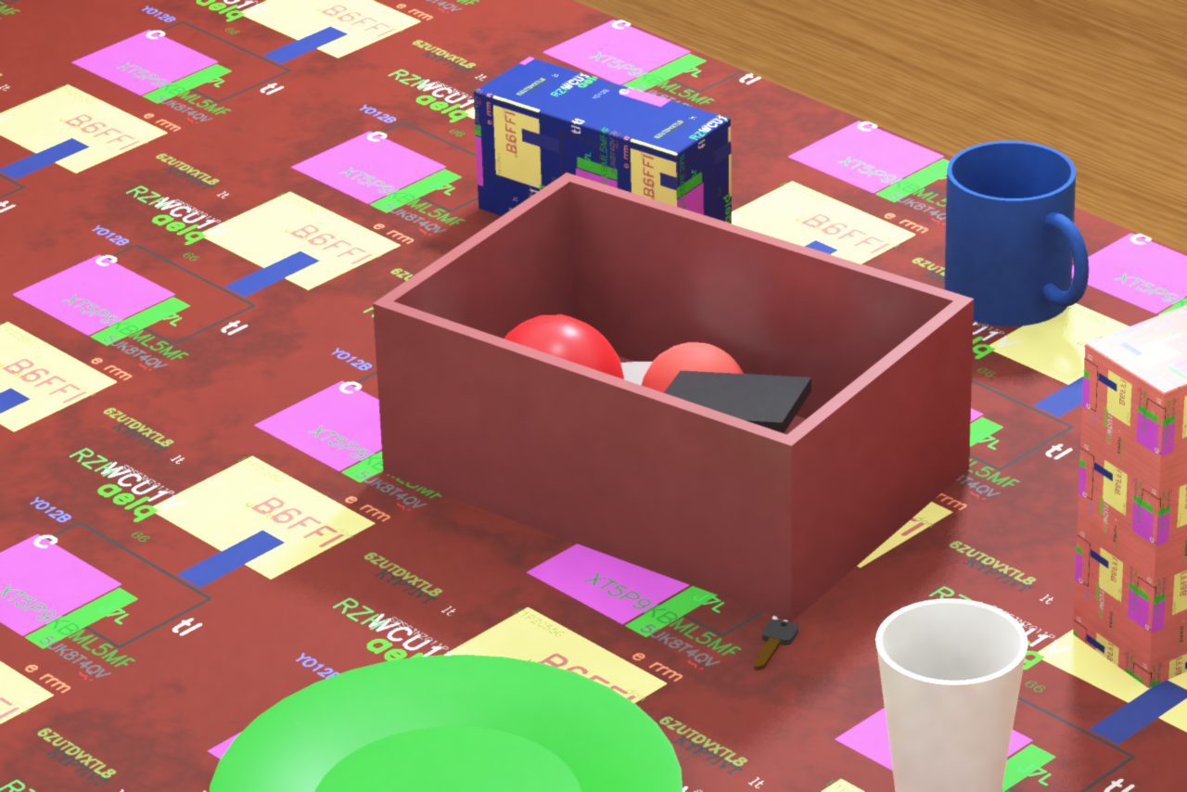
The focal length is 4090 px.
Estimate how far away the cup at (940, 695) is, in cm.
216.7
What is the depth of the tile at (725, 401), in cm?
245.4
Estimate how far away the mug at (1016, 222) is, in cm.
275.6
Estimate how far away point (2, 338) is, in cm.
267.7
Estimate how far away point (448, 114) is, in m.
2.938
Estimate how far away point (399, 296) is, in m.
2.468
